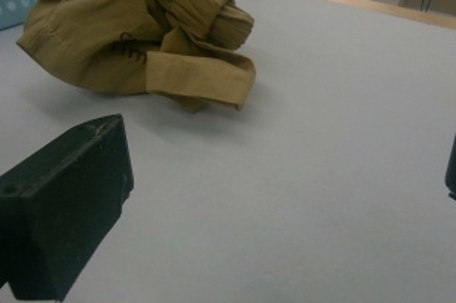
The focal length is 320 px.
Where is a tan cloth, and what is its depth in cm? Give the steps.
Location: (137, 25)
Edges: (38, 2), (239, 44)
Span in pixels = sqrt((239 - 38)^2 + (44 - 2)^2) = 205 px
Physical span ≈ 14.7 cm
Depth = focal length * physical span / span in pixels = 320 * 14.7 / 205 = 22.9 cm
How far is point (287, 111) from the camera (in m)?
0.26
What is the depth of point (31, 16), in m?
0.23
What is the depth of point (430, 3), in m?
1.40
